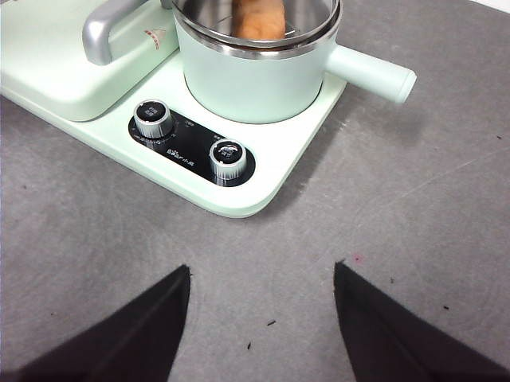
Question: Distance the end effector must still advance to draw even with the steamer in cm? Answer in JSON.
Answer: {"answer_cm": 22.7}

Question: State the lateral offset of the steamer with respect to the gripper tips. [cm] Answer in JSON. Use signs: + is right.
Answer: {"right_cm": -0.5}

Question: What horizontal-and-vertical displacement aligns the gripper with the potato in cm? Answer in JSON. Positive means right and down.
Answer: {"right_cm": -0.2, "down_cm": -10.0}

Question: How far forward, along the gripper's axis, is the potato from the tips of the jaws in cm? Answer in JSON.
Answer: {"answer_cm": 25.8}

